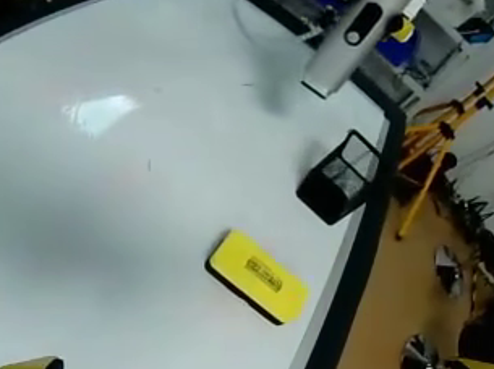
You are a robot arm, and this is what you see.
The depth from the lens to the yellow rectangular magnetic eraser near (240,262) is 34.6 cm.
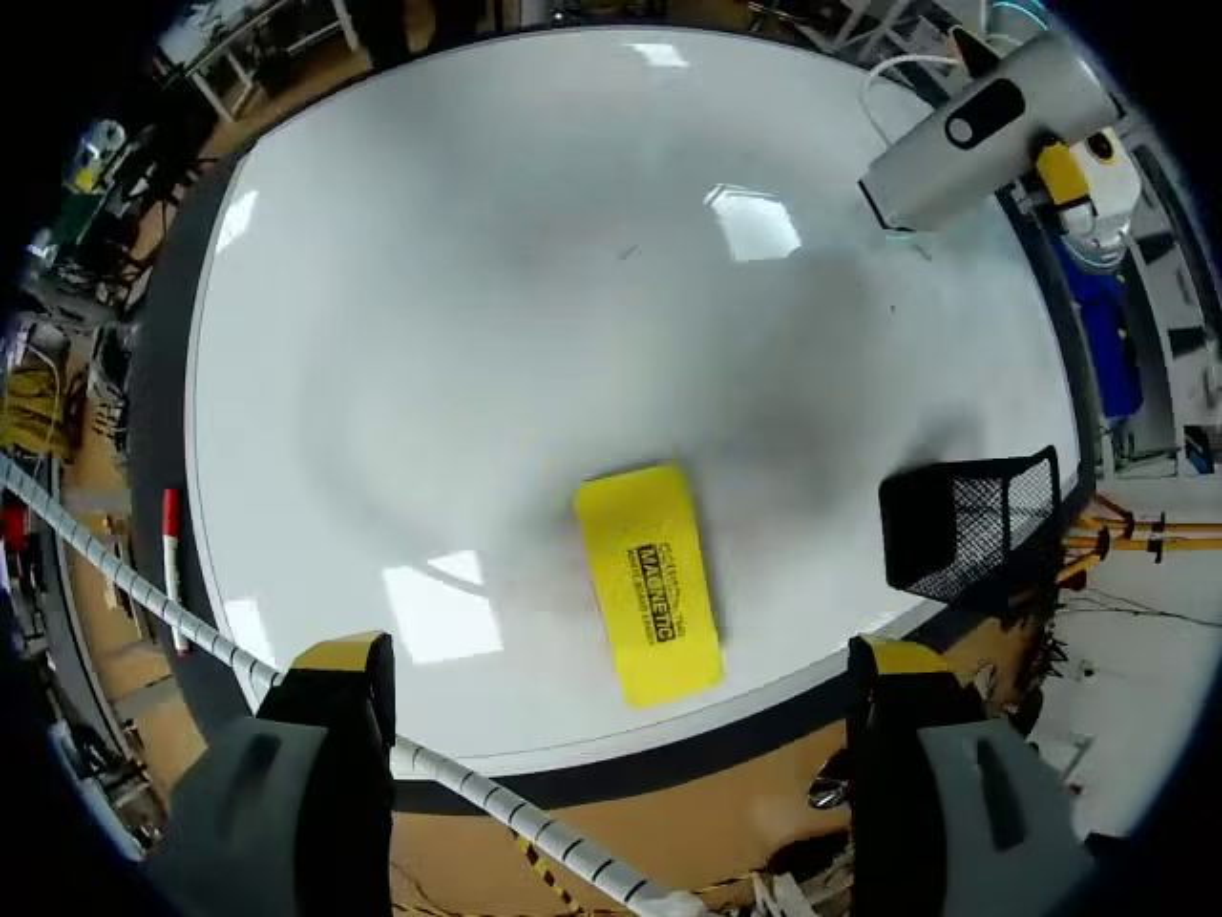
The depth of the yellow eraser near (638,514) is 17.0 cm.
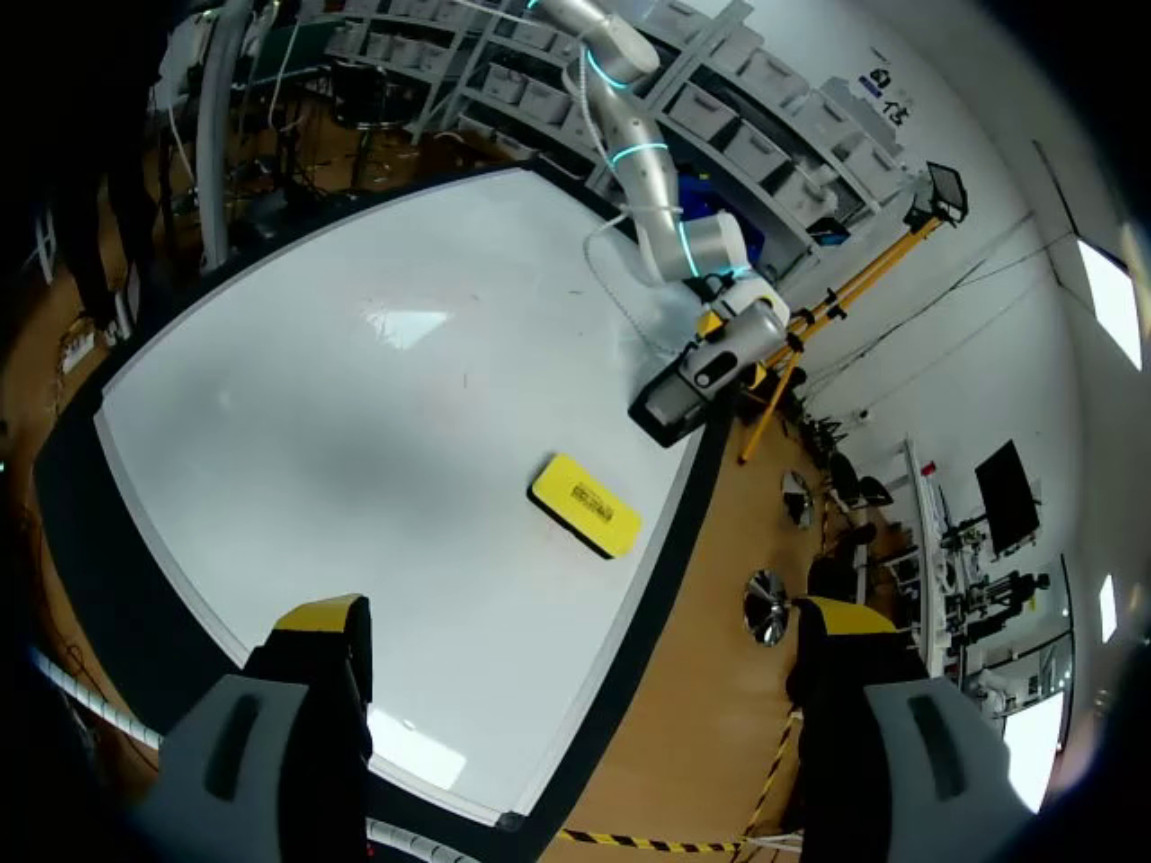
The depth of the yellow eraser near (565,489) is 34.6 cm.
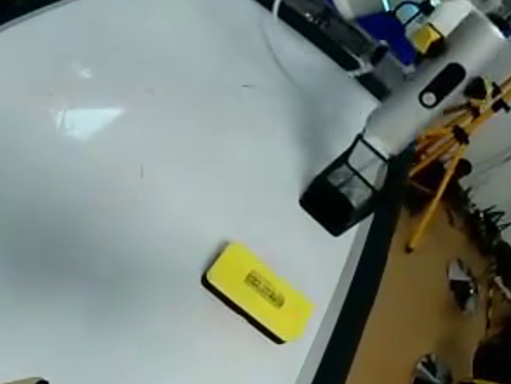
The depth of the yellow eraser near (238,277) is 34.6 cm.
